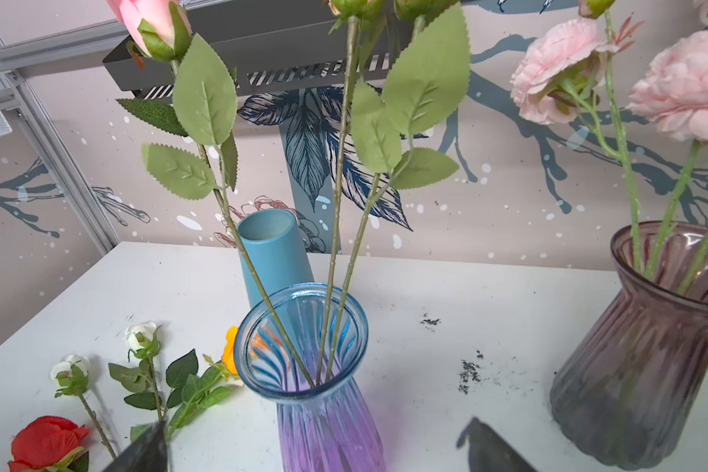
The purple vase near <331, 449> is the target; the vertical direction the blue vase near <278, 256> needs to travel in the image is down.
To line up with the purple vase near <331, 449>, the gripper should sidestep right.
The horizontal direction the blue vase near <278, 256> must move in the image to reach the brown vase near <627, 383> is right.
